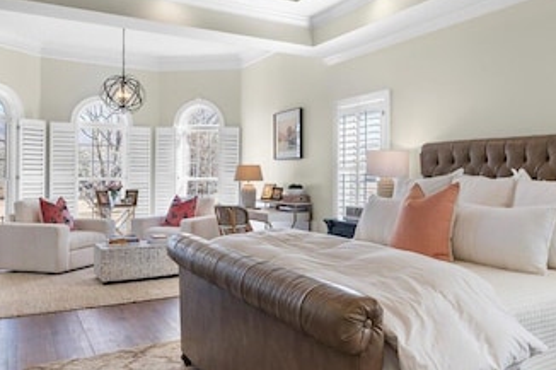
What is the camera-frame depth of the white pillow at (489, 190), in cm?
344.5
